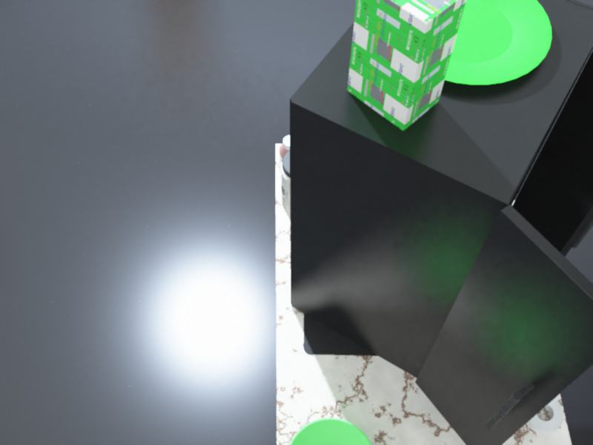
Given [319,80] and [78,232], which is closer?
[319,80]

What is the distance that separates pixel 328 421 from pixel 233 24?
2.142m

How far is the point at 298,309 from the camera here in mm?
1301

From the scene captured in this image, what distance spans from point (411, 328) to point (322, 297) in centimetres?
18.0

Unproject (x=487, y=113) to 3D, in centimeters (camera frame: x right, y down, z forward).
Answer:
(23.0, -13.1, 79.5)

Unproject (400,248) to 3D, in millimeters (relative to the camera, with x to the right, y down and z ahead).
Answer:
(145, 36, 917)

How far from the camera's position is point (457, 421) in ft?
3.754

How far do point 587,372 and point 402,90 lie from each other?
1.673 m

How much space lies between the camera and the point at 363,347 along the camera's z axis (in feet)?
4.144

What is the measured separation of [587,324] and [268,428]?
143.0 centimetres

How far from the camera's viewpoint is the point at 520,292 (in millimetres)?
772

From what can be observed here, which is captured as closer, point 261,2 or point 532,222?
point 532,222

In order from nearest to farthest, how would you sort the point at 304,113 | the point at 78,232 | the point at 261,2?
1. the point at 304,113
2. the point at 78,232
3. the point at 261,2

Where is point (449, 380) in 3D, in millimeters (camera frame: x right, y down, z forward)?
(251, 258, 1082)

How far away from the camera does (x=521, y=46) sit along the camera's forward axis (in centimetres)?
84.2

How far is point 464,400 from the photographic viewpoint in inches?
42.27

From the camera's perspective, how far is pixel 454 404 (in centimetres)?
111.9

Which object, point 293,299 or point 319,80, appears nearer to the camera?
point 319,80

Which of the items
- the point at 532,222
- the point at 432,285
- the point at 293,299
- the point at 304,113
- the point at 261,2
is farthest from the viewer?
the point at 261,2

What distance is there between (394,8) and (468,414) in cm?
70.6

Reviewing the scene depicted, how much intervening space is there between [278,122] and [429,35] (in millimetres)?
1956

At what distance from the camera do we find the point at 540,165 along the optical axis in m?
1.142

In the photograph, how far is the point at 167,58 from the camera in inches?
109.26
